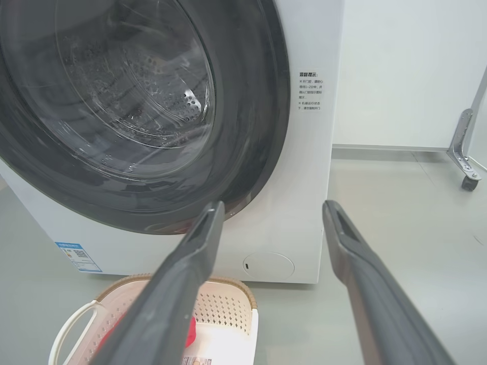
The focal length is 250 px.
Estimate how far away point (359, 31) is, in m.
0.753
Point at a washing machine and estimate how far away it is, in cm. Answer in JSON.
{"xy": [146, 105], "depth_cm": 39.4}
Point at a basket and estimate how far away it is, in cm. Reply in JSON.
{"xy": [225, 312], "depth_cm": 50.0}
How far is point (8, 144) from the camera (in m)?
0.382
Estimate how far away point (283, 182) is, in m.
0.415
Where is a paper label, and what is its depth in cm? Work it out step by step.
Position in the image: (311, 85)
Edge pixels: (297, 90), (324, 92)
Size in pixels = √((324 - 297)² + (92 - 90)²) = 27 px
Actual size ≈ 3.4 cm
Distance = focal length · actual size / size in pixels = 250 · 3.4 / 27 = 31.5 cm
